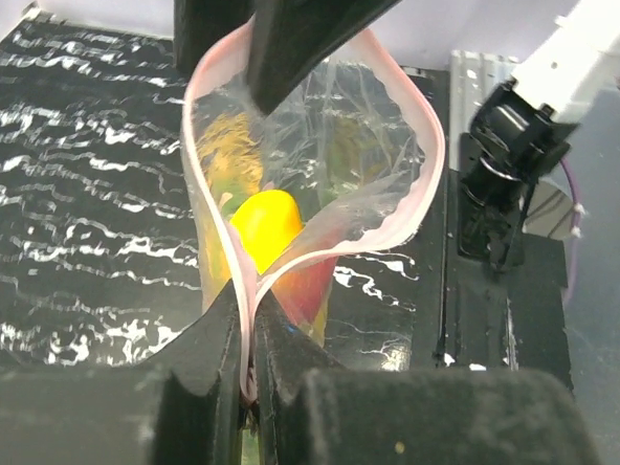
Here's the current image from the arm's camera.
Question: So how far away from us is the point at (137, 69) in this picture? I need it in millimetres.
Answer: 680

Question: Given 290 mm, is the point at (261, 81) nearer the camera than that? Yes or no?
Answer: Yes.

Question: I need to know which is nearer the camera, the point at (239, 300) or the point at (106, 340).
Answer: point at (239, 300)

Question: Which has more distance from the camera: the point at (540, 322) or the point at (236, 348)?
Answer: point at (540, 322)

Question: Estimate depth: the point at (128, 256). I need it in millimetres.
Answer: 489

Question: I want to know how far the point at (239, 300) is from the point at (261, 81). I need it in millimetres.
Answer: 75

